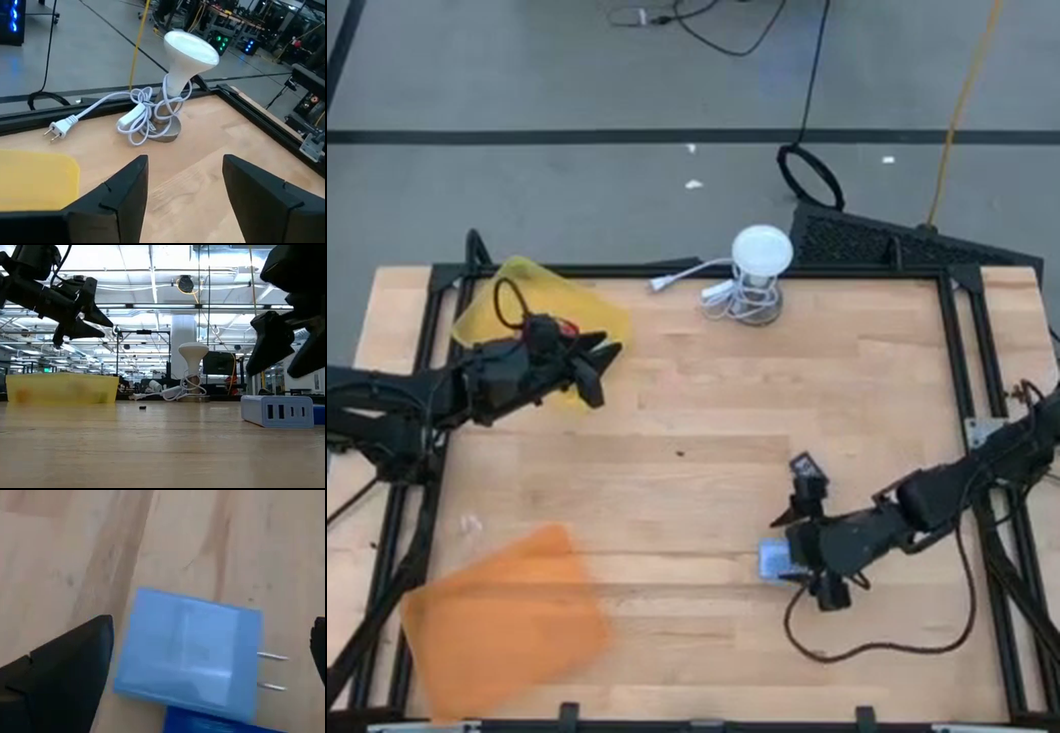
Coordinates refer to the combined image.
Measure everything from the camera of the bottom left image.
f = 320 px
By how much should the gripper move forward to bring its tips level with the light blue plug-in block at (193, 652)?
=> 0.01 metres.
Is the darker blue block at (237, 731) at a distance of less than 0.1 metres from the tips of the gripper fingers?
Options: Yes | No
=> Yes
Tell me whether the hand should shift up or down, as the wrist camera sees it, to point at the light blue plug-in block at (193, 652).
Options: down | up
=> down
